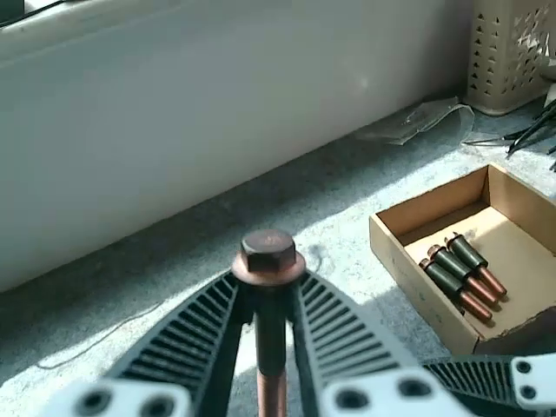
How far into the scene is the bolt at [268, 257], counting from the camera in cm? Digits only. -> 11.3
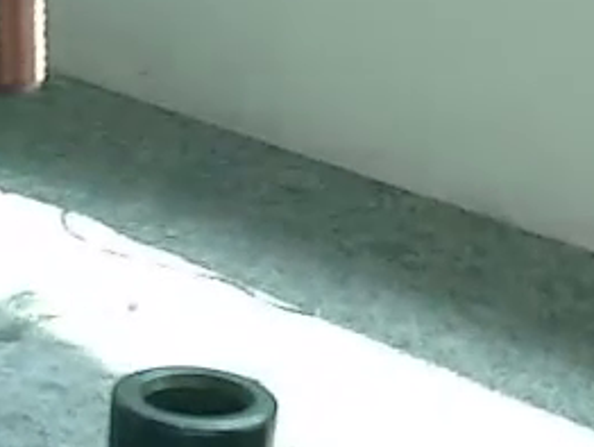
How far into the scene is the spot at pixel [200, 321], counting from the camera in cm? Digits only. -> 39.8
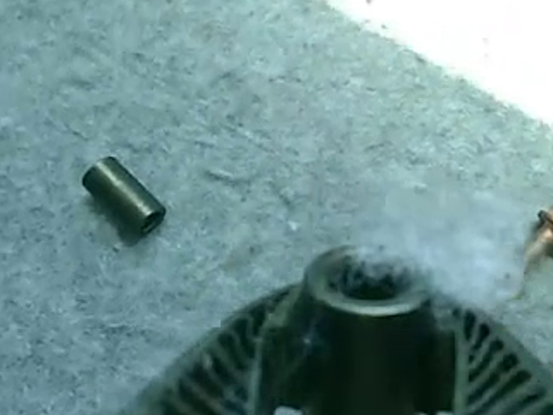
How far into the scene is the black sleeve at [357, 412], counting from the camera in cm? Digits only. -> 11.8
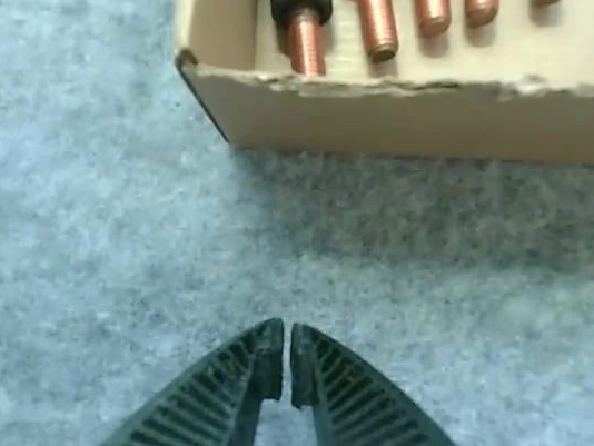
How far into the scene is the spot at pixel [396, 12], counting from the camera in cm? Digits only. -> 15.4
